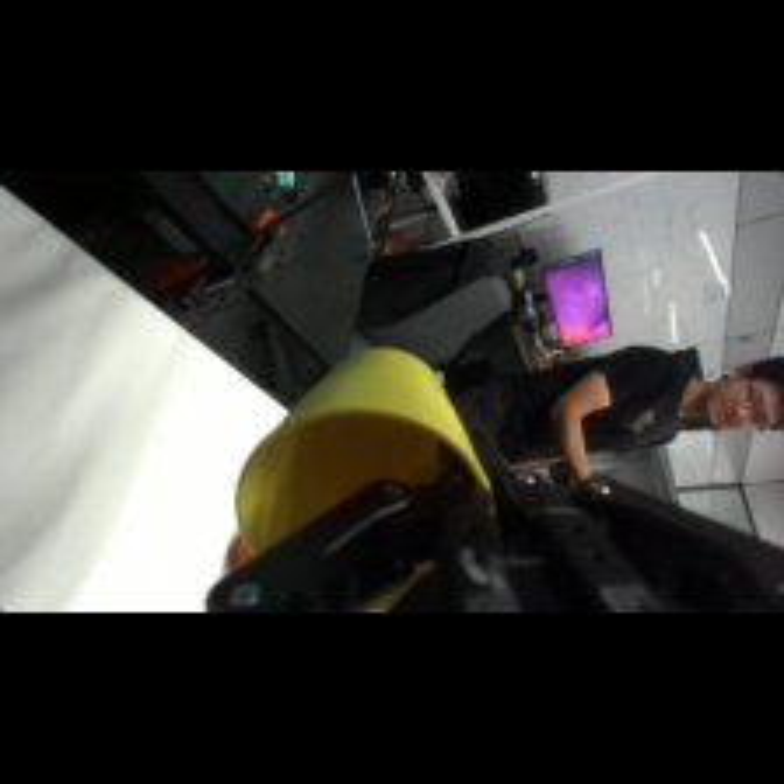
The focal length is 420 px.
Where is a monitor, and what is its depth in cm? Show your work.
Pixel: (575, 288)
Edge pixels: (572, 261), (585, 340)
Size in the image = √((585 - 572)² + (340 - 261)²) = 80 px
True size ≈ 49.0 cm
Distance = focal length × true size / size in the image = 420 × 49.0 / 80 = 257.2 cm
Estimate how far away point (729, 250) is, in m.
2.35
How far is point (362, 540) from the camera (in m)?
0.10
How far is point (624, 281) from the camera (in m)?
2.56
